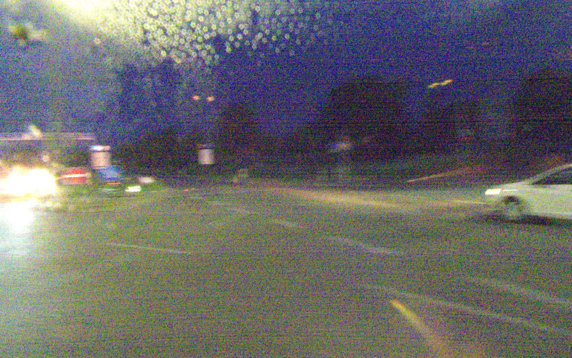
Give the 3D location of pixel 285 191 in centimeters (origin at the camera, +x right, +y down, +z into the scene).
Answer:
(-3, 67, 1969)

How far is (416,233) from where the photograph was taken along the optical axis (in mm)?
7362

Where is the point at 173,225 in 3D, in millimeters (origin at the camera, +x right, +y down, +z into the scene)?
(-2906, 1163, 8989)

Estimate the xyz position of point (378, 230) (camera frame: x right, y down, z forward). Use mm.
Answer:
(2050, 1104, 7728)

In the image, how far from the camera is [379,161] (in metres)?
33.8

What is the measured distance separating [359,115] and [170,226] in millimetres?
36409

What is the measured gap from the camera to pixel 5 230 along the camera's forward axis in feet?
28.6

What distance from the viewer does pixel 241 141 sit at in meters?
45.6

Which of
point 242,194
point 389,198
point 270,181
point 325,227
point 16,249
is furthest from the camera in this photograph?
point 270,181

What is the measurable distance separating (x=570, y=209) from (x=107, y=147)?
1780 inches

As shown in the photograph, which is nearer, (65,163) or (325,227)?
(325,227)

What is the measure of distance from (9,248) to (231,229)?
4326 millimetres

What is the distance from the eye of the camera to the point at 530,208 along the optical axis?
7957mm

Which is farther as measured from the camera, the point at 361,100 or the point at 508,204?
the point at 361,100

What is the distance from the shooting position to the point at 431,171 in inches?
1079

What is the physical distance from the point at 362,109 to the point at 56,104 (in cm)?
3170

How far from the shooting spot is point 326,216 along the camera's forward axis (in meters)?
9.93

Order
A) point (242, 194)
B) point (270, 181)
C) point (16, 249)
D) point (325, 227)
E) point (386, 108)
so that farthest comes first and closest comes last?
point (386, 108) → point (270, 181) → point (242, 194) → point (325, 227) → point (16, 249)

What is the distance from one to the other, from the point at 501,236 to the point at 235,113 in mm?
42085

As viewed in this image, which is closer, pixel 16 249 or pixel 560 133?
pixel 16 249

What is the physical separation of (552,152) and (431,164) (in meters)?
18.5

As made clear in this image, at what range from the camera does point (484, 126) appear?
26.8m

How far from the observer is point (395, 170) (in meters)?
27.8
